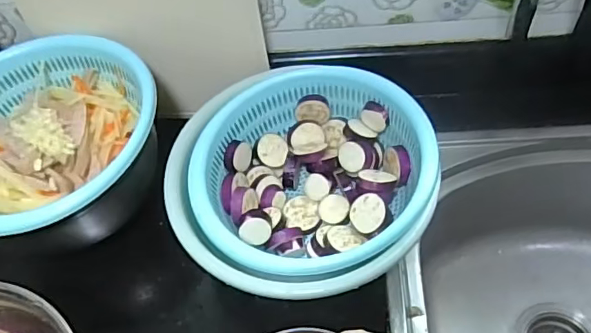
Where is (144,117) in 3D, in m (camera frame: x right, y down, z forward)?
(-0.140, -0.046, 0.507)

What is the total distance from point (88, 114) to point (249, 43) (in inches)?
7.14

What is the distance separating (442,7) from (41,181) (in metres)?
0.444

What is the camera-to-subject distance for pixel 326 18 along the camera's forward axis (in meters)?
0.586

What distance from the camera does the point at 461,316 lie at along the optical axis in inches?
27.33

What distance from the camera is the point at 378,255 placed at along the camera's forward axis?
44.7 centimetres

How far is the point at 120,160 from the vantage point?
1.609 ft

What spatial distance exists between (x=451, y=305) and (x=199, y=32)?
18.39 inches

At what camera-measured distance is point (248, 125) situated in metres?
0.574

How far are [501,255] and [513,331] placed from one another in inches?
4.02

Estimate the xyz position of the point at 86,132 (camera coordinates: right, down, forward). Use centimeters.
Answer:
(-20.7, -3.3, 54.1)

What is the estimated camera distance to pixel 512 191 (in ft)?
2.716

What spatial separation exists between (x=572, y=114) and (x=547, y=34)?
0.357ft

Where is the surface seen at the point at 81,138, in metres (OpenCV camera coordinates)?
(-0.210, -0.027, 0.535)

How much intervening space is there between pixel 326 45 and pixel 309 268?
0.919 feet

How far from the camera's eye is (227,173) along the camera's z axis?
0.552 m

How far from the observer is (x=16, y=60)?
1.866 ft

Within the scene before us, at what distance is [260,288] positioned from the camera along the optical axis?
0.438 meters
